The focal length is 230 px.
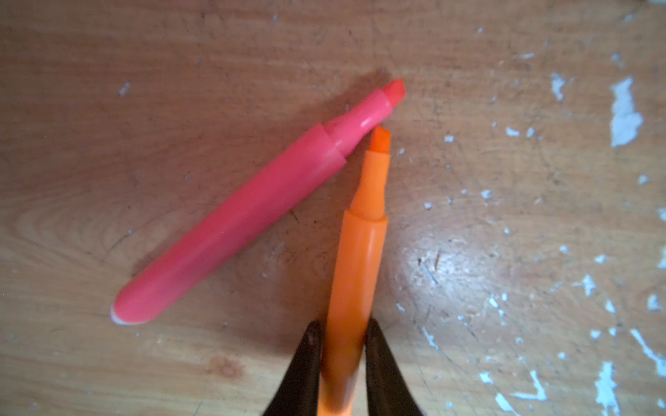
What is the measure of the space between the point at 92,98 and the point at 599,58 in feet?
0.544

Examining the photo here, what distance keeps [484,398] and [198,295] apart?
0.131 m

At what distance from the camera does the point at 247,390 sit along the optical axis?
10.6 cm

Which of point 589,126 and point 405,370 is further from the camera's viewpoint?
point 405,370

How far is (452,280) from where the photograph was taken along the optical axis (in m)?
0.091

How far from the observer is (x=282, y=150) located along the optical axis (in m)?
0.082

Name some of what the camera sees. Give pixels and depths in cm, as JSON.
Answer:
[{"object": "orange pen", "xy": [360, 252], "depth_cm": 7.6}, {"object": "pink pen", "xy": [231, 231], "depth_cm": 7.8}]

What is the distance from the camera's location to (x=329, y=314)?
3.36 inches

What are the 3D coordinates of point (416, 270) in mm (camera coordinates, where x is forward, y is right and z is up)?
(91, 30, -25)

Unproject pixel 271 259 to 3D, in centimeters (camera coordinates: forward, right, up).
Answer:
(9.1, -2.6, -2.2)

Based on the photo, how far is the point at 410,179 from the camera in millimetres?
83

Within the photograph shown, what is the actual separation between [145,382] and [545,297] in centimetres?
17.5

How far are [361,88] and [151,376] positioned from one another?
0.146 metres

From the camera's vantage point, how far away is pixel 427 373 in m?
0.102

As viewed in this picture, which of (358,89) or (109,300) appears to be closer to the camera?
(358,89)

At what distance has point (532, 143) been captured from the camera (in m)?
0.079

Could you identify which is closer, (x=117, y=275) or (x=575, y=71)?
(x=575, y=71)

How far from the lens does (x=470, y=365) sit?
3.95 inches
